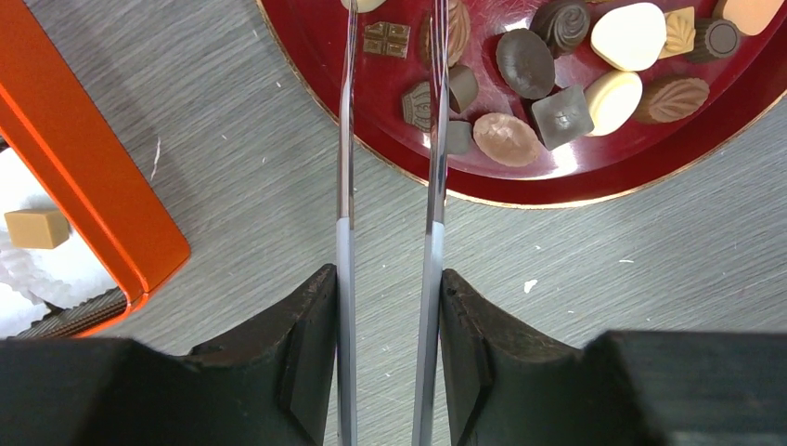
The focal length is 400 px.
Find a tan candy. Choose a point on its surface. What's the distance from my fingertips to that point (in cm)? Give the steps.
Where the fingertips would meet: at (386, 273), depth ≈ 14.9 cm
Tan candy: at (35, 228), depth ≈ 21.7 cm
Forward = object depth - fingertip depth = 21.7 - 14.9 = 6.8 cm
Right of the fingertips ≈ -19.3 cm
Down from the fingertips ≈ -1.6 cm
Total distance = √(forward² + right² + down²) = √(6.8² + (-19.3)² + (-1.6)²) = 20.5 cm
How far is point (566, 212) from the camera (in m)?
0.249
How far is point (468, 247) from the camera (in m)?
0.255
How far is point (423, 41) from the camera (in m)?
0.203
